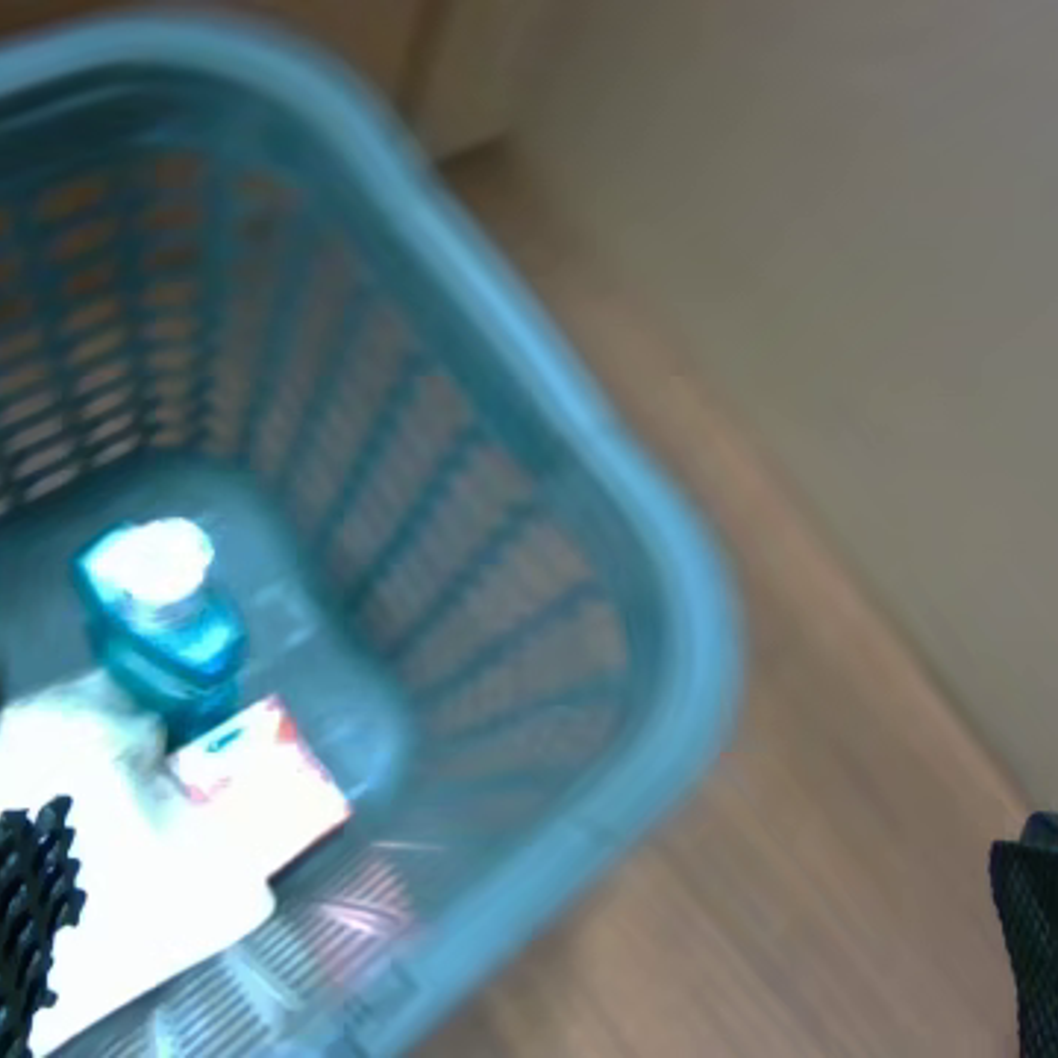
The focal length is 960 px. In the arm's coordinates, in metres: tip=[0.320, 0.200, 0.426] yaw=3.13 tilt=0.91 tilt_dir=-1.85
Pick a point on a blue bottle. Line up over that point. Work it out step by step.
Blue bottle: pixel (163, 615)
Going straight down, the gripper lands at: (256, 923)
Offset right in the picture ≈ -0.054 m
Offset up in the picture ≈ 0.108 m
Picture right, in the arm's axes = (cos(yaw), sin(yaw)) = (cos(3.13), sin(3.13)) = (-1.000, 0.012)
Picture up, in the arm's axes = (-sin(yaw), cos(yaw)) = (-0.012, -1.000)
Move = offset right * picture right + offset up * picture up = -0.054 * (-1.000, 0.012) + 0.108 * (-0.012, -1.000) = (0.053, -0.109) m
Target = tip + move = (0.320, 0.200) + (0.053, -0.109) = (0.373, 0.091) m
Distance to move = sqrt(0.053^2 + (-0.109)^2) = 0.121 m
Lined up already (within 0.02 m)? 0.121 >= 0.02, so no
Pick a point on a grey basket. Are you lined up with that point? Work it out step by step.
Grey basket: pixel (77, 283)
Going straight down, the gripper lands at: (256, 923)
Offset right in the picture ≈ -0.105 m
Offset up in the picture ≈ 0.230 m
Picture right, in the arm's axes = (cos(yaw), sin(yaw)) = (cos(3.13), sin(3.13)) = (-1.000, 0.012)
Picture up, in the arm's axes = (-sin(yaw), cos(yaw)) = (-0.012, -1.000)
Move = offset right * picture right + offset up * picture up = -0.105 * (-1.000, 0.012) + 0.230 * (-0.012, -1.000) = (0.102, -0.231) m
Target = tip + move = (0.320, 0.200) + (0.102, -0.231) = (0.422, -0.031) m
Distance to move = sqrt(0.102^2 + (-0.231)^2) = 0.253 m
Lined up (within 0.02 m)? 0.253 >= 0.02, so no
